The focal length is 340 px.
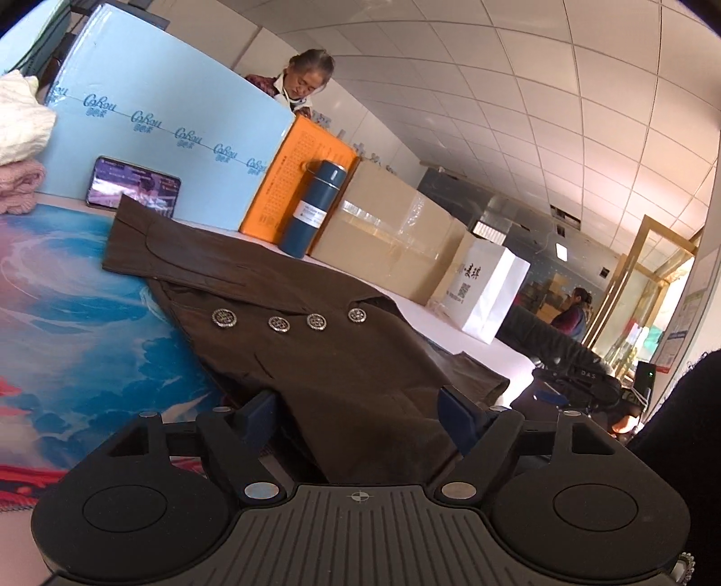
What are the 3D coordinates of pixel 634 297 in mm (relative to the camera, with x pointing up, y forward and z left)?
(183, 3479, -3721)

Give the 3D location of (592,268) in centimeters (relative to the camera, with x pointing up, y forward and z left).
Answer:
(73.9, 485.4, -403.3)

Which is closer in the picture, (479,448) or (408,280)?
(479,448)

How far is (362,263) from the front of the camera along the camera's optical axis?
886mm

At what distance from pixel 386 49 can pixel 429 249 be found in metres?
3.145

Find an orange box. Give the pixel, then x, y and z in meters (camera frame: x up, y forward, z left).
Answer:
(297, 180), at (0.293, 0.706, 0.145)

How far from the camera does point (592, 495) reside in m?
0.049

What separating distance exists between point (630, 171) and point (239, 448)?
11.949ft

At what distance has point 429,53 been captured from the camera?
2494mm

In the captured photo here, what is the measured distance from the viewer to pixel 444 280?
103.1cm

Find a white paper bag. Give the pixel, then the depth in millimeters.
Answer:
[488,293], 898 millimeters

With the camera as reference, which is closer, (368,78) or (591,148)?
(591,148)

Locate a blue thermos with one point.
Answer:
(312, 209)

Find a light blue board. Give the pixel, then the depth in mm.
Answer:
(171,135), 422 mm

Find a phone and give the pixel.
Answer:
(133, 189)

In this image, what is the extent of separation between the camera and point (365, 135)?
508.0cm

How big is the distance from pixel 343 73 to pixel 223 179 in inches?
176.56

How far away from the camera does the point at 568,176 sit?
10.746 feet

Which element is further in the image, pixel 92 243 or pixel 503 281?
pixel 503 281

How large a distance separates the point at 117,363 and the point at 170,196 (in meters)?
0.417

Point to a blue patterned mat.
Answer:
(67, 315)

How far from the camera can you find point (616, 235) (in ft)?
12.245

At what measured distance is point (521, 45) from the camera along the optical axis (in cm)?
168.5
